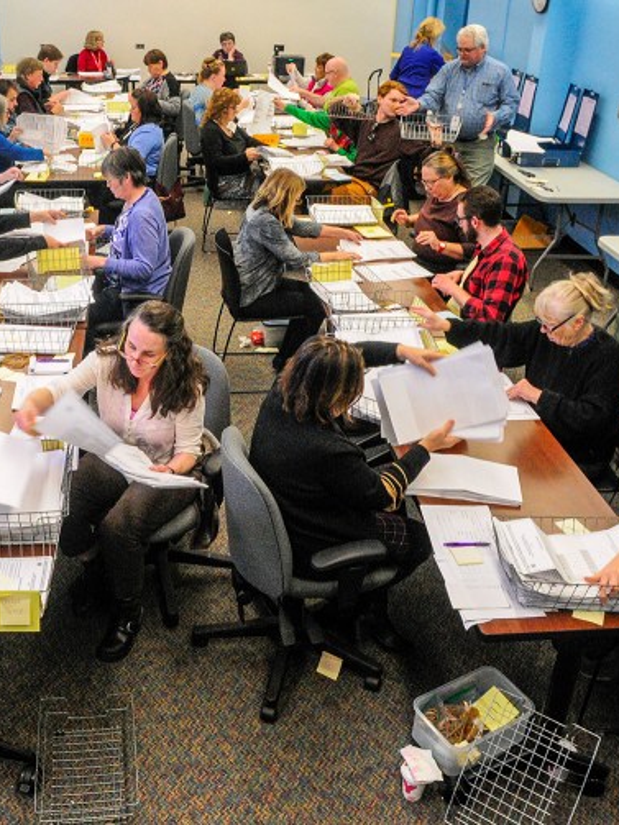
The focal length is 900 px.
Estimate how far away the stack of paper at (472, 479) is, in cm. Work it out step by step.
Edge pixels: (408, 487), (522, 499)
Real size ≈ 35.9 cm
Size in the image = √((522 - 408)² + (499 - 487)²) = 115 px
Distance = focal length · real size / size in the image = 900 · 35.9 / 115 = 281.0 cm
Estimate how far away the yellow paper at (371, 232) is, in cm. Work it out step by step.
Edge pixels: (353, 227), (394, 237)
Real size ≈ 23.4 cm
Size in the image = √((394 - 353)² + (237 - 227)²) = 42 px
Distance = focal length · real size / size in the image = 900 · 23.4 / 42 = 501.4 cm
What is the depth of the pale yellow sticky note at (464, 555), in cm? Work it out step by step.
Edge pixels: (448, 552), (484, 550)
Real size ≈ 9.8 cm
Size in the image = √((484 - 448)² + (552 - 550)²) = 36 px
Distance = focal length · real size / size in the image = 900 · 9.8 / 36 = 245.0 cm
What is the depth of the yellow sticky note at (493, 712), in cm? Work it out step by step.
Edge pixels: (484, 693), (510, 724)
Real size ≈ 12.7 cm
Size in the image = √((510 - 484)² + (724 - 693)²) = 40 px
Distance = focal length · real size / size in the image = 900 · 12.7 / 40 = 285.8 cm
